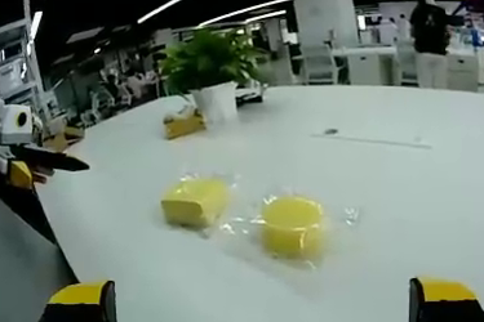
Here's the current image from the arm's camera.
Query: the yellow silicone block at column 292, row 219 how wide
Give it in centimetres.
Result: Maybe 6.9 centimetres.
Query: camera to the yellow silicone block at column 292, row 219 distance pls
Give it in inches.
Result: Approximately 12.3 inches.
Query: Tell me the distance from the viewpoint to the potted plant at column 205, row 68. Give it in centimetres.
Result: The camera is 80.9 centimetres from the potted plant at column 205, row 68.
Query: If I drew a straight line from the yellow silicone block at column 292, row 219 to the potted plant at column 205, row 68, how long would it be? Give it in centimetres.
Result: Straight line: 65.0 centimetres.
